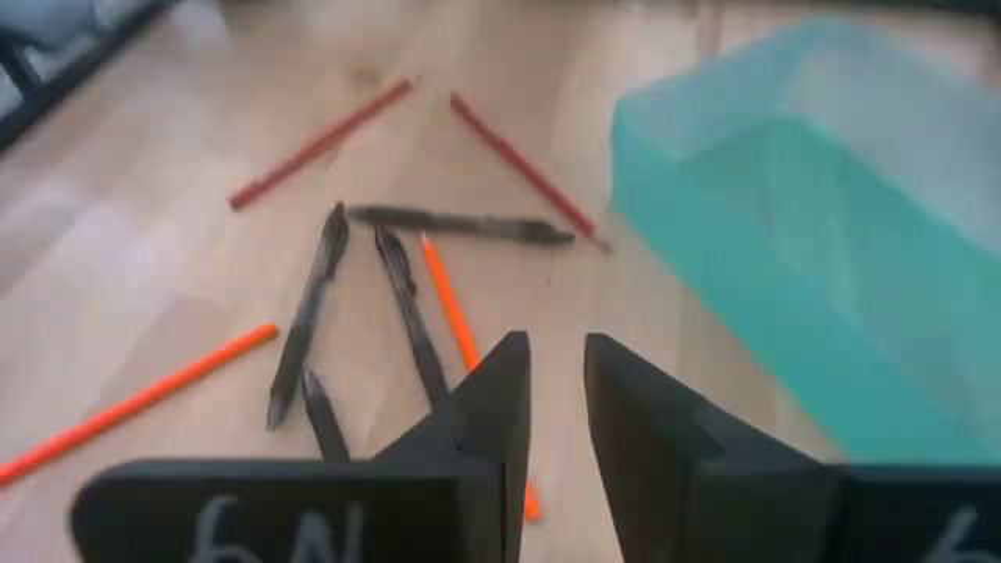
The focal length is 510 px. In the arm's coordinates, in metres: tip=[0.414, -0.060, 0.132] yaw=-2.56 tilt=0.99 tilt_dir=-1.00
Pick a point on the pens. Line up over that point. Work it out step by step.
Pens: at (415, 315)
Where the gripper would land: (518, 509)
Offset right in the image: about -0.055 m
Offset up in the image: about 0.098 m
Image right, in the arm's axes = (cos(yaw), sin(yaw)) = (cos(-2.56), sin(-2.56)) = (-0.836, -0.549)
Image up, in the arm's axes = (-sin(yaw), cos(yaw)) = (0.549, -0.836)
Move = offset right * image right + offset up * image up = -0.055 * (-0.836, -0.549) + 0.098 * (0.549, -0.836) = (0.100, -0.052) m
Goal = tip + move = (0.414, -0.060) + (0.100, -0.052) = (0.514, -0.112) m
Distance to move = sqrt(0.100^2 + (-0.052)^2) = 0.113 m
Already lined up (within 0.02 m)? 0.113 >= 0.02, so no
